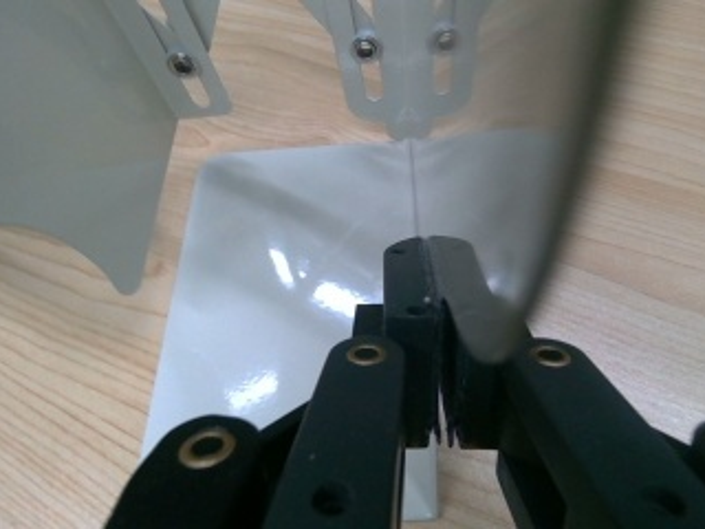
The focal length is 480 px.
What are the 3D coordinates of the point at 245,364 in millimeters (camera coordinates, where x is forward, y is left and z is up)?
(155, 33, -32)

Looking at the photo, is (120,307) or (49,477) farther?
(120,307)

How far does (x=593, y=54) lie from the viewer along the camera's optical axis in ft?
0.665

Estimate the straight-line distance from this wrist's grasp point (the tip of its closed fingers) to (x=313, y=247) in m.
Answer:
0.071

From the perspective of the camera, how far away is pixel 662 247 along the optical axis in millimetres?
153

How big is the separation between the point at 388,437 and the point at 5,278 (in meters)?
0.188

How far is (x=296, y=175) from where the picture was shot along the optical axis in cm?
19.2

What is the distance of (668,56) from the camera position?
196 millimetres

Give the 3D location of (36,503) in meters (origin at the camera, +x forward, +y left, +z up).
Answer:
(0.145, 0.090, -0.069)

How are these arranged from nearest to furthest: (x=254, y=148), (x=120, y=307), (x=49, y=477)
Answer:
(x=49, y=477)
(x=120, y=307)
(x=254, y=148)

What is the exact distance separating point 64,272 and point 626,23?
0.260 meters

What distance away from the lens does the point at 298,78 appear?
0.729 ft

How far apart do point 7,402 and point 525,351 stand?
167mm

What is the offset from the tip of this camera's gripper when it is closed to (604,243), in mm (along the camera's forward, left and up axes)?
(46, -68, 14)

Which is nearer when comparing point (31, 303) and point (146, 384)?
point (146, 384)

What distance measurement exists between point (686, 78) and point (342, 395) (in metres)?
0.211

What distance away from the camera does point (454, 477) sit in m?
0.129

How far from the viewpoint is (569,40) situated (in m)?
0.209

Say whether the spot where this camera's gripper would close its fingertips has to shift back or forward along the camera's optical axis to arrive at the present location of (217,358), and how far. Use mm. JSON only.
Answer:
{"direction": "forward", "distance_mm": 47}

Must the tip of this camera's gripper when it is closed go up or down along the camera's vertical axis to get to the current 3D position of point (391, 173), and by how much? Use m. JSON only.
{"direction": "up", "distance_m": 0.042}

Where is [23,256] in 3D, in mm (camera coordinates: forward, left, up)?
(192, 125, 3)

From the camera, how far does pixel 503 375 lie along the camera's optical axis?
0.073 metres

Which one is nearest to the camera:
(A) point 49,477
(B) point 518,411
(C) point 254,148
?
(B) point 518,411

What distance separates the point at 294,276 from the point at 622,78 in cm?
16.0

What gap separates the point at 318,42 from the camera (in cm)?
23.3

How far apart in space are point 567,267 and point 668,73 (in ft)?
0.358

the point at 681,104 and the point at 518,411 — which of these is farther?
the point at 681,104
